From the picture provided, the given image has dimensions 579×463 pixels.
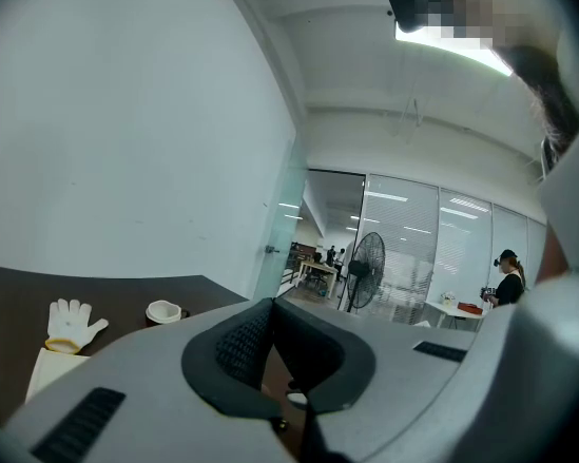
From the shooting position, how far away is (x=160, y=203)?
60.3 centimetres

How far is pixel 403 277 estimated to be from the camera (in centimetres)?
224.6

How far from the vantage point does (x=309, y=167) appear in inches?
108.72

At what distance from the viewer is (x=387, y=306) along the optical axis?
2.269 m

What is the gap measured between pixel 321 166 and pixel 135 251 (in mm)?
2812

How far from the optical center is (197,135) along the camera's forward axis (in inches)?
27.12

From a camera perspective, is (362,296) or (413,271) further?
(413,271)

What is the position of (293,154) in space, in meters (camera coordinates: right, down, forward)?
(0.069, -1.022, 1.990)

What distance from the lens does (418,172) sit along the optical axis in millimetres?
2242

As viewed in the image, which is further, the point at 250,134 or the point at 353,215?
the point at 353,215

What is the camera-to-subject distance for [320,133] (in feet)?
9.037

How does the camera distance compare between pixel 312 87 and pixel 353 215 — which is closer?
pixel 312 87

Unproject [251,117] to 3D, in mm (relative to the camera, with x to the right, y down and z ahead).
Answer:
(-285, -901, 1064)

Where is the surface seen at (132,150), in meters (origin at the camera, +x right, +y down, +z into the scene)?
(-0.617, -0.319, 0.413)

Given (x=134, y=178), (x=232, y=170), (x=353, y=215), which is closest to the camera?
(x=134, y=178)

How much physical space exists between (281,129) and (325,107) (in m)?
1.749

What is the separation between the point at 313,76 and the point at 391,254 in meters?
3.231

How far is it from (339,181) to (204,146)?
266.3 cm

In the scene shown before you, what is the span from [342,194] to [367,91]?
205.6 centimetres

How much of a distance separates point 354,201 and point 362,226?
0.886m

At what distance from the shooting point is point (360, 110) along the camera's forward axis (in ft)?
8.189

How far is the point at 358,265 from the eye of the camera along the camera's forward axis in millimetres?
1805

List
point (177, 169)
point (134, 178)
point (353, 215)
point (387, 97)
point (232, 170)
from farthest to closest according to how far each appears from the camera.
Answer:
point (353, 215), point (387, 97), point (232, 170), point (177, 169), point (134, 178)
